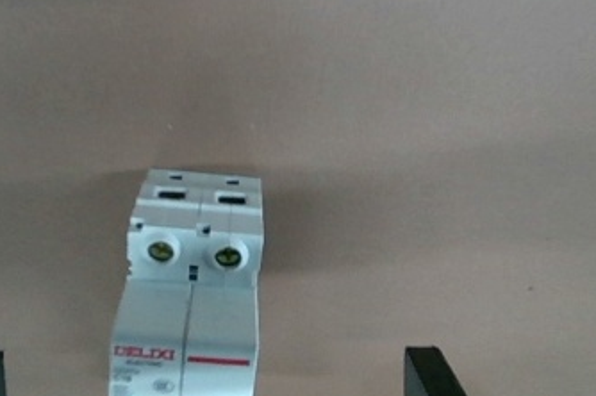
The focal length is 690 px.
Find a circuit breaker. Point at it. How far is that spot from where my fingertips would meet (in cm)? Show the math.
Where the fingertips would meet: at (205, 362), depth ≈ 16.4 cm
Circuit breaker: at (188, 370), depth ≈ 17.4 cm
Ahead = object depth - fingertip depth = 17.4 - 16.4 = 1.0 cm
Right of the fingertips ≈ -0.5 cm
Down from the fingertips ≈ 0.6 cm
Total distance = √(ahead² + right² + down²) = √(1.0² + (-0.5)² + 0.6²) = 1.3 cm
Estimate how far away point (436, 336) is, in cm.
24.6
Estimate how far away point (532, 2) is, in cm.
20.7
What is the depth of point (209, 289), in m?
0.19
